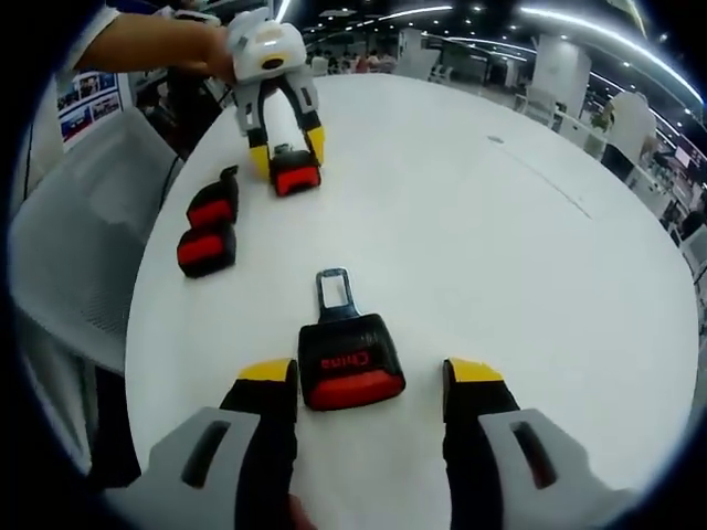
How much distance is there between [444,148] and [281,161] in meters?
0.265

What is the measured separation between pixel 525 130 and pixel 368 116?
0.498 m

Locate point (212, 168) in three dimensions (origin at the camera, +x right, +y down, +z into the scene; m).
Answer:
(-0.243, -0.159, 0.306)

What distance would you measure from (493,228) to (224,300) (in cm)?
25.8

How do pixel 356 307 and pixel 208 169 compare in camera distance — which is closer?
pixel 356 307

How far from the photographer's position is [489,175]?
296mm

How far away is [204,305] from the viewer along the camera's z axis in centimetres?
15.3

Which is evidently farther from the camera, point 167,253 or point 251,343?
point 167,253

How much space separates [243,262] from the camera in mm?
181

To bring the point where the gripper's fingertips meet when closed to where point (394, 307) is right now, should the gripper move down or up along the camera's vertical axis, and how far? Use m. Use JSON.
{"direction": "up", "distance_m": 0.033}

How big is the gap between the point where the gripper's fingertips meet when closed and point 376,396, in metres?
0.022

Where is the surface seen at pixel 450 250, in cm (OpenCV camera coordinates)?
(7.8, -1.3, 19.2)

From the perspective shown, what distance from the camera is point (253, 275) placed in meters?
0.173

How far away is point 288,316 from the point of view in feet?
0.494

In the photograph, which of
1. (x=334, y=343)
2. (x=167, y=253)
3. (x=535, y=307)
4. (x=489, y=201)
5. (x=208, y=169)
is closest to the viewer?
(x=334, y=343)

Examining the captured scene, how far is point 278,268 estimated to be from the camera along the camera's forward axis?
177 mm

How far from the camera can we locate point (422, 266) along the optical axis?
18.0cm

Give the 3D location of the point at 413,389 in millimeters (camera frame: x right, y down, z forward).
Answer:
(31, 73, 120)

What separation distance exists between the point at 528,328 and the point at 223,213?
284 millimetres

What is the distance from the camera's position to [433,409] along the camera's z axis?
0.111 meters

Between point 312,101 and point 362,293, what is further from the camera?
point 312,101

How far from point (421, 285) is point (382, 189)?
0.131 m

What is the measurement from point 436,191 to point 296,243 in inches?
6.64

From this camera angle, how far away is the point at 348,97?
21.79 inches

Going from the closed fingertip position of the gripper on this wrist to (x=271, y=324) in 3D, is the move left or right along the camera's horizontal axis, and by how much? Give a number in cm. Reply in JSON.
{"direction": "left", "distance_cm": 6.4}

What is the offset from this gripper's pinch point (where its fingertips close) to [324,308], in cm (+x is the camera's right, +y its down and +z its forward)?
(-2.7, -3.3, 2.5)

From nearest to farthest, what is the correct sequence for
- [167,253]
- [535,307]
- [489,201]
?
[535,307]
[167,253]
[489,201]
